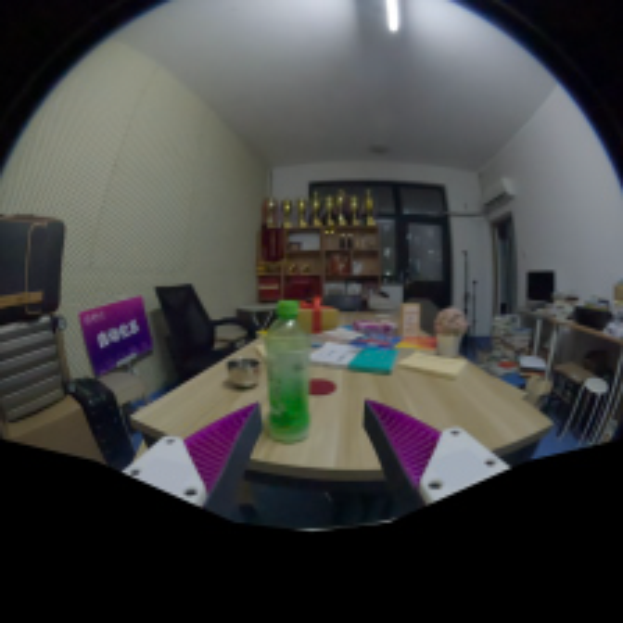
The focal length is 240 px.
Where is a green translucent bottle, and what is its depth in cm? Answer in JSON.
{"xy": [287, 379], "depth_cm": 32.4}
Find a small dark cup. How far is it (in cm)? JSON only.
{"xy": [246, 371], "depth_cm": 51.8}
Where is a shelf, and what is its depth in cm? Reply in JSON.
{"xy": [329, 251], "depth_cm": 353.5}
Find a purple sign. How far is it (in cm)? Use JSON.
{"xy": [118, 335], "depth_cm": 120.4}
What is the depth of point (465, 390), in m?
0.458
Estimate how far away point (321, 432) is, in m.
0.369
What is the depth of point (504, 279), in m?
3.034
